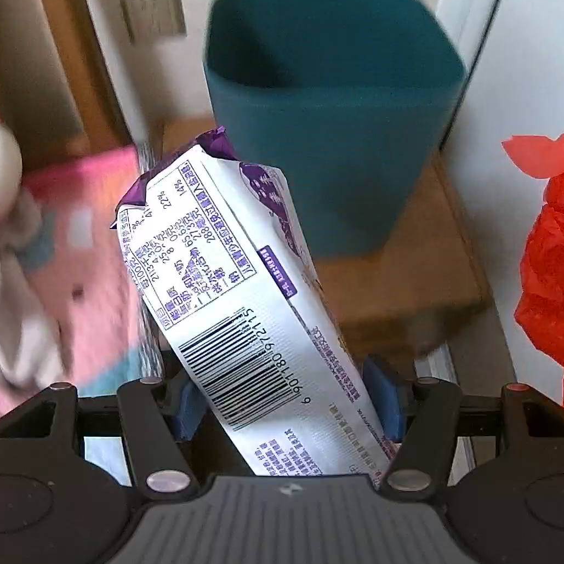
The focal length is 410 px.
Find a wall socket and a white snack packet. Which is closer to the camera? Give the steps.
Wall socket: at (152, 16), depth ≈ 48.8 cm
White snack packet: at (216, 254), depth ≈ 10.4 cm
Comparison: 10.4 < 48.8
Answer: white snack packet
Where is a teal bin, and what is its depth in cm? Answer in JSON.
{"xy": [335, 81], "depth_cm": 49.6}
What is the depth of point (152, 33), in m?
0.514
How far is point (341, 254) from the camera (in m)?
0.523
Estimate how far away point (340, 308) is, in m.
0.502
